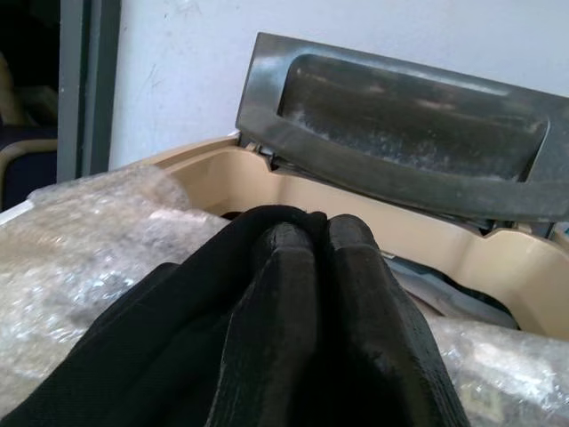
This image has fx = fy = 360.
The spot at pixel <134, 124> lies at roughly 0.732 m from the camera.
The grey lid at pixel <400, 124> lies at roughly 0.463 m from the camera.
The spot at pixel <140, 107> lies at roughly 0.718 m from the camera.
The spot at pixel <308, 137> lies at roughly 0.485 m from the camera.
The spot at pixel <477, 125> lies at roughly 0.439 m from the camera.
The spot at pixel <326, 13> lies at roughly 0.548 m from the camera.
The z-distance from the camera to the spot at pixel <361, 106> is 0.469 m.
